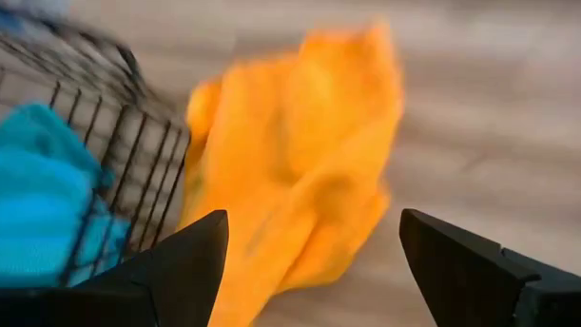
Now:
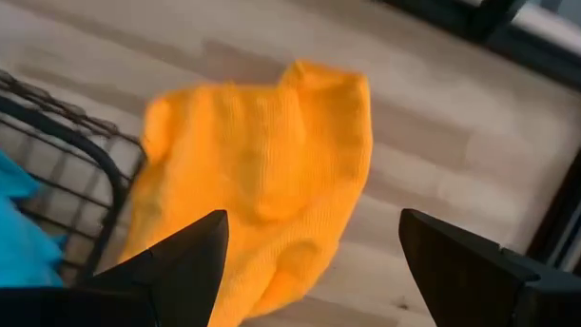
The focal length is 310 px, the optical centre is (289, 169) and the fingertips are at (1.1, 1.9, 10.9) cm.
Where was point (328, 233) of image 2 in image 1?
[363, 173]
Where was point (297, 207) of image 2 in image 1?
[327, 155]
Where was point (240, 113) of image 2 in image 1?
[266, 84]
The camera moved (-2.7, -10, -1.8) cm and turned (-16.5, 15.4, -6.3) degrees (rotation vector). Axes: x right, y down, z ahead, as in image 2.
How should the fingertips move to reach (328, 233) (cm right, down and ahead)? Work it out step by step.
Match in image 1: (363, 173)
Lens distortion: small
Without the rotation = (363, 173) rotated by (16.5, -15.4, 6.3) degrees = (283, 86)
Parallax in y = 86 - 233 = -147 px
Pixels from centre = 86 - 169 = -83 px
Depth = (focal length · move down - pixels from centre · move ahead) / parallax = (310 · (-10) - (-83) · (-1.8)) / (-147) = (-3100 - 149.4) / (-147) = -3249.4 / (-147) = 22.1 cm
Right of the camera = (x - centre x) · depth / focal length = (328 - 289) · 22.1 / 310 = 2.8 cm
Down from the camera = (y - centre y) · depth / focal length = (233 - 169) · 22.1 / 310 = 4.6 cm
Offset = (right, down, depth) - fingertips = (2.8, 4.6, 22.1) - (1.1, 1.9, 10.9) = (1.7, 2.7, 11.2) cm
Would the fingertips close on that exact spot? no
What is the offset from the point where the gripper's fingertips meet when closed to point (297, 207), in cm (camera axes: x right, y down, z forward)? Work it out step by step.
Match in image 1: (327, 155)
Lens distortion: small
Without the rotation = (327, 155) rotated by (16.5, -15.4, 6.3) degrees = (249, 61)
Parallax in y = 61 - 207 = -146 px
Pixels from centre = 61 - 169 = -108 px
Depth = (focal length · move down - pixels from centre · move ahead) / parallax = (310 · (-10) - (-108) · (-1.8)) / (-146) = (-3100 - 194.4) / (-146) = -3294.4 / (-146) = 22.6 cm
Right of the camera = (x - centre x) · depth / focal length = (297 - 289) · 22.6 / 310 = 0.6 cm
Down from the camera = (y - centre y) · depth / focal length = (207 - 169) · 22.6 / 310 = 2.8 cm
Offset = (right, down, depth) - fingertips = (0.6, 2.8, 22.6) - (1.1, 1.9, 10.9) = (-0.5, 0.9, 11.7) cm
Would the fingertips close on that exact spot? no
